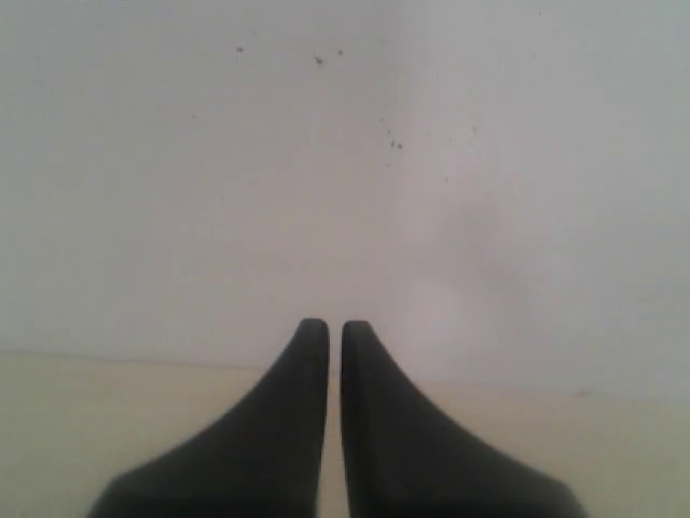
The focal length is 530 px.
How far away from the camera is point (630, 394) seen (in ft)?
2.20

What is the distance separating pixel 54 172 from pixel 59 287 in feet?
0.42

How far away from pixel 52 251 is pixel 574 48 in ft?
2.02

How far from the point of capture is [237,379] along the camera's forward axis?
60.8 centimetres

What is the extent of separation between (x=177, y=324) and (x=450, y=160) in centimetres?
36.4

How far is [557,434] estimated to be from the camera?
0.59 meters

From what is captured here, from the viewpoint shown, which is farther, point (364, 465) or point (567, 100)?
point (567, 100)

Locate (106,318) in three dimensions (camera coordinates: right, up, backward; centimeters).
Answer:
(-26.8, -9.5, -60.5)

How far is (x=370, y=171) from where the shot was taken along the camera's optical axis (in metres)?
0.60

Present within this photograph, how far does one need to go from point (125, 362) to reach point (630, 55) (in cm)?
67.0

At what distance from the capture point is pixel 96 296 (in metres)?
0.60

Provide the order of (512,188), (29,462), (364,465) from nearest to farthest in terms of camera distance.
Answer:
1. (364,465)
2. (29,462)
3. (512,188)

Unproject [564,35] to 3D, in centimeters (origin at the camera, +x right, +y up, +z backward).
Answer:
(24.4, 22.1, -59.1)

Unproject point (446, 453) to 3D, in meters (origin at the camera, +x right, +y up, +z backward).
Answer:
(0.013, -0.027, -0.065)

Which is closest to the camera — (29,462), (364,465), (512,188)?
(364,465)

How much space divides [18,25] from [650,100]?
688 mm

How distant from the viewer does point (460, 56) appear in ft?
1.93

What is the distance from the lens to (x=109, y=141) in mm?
572

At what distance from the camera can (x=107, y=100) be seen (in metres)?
0.56

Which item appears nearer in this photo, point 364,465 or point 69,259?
point 364,465

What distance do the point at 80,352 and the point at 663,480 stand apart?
63.1 cm

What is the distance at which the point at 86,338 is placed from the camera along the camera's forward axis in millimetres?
608

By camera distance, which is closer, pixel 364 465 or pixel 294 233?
pixel 364 465
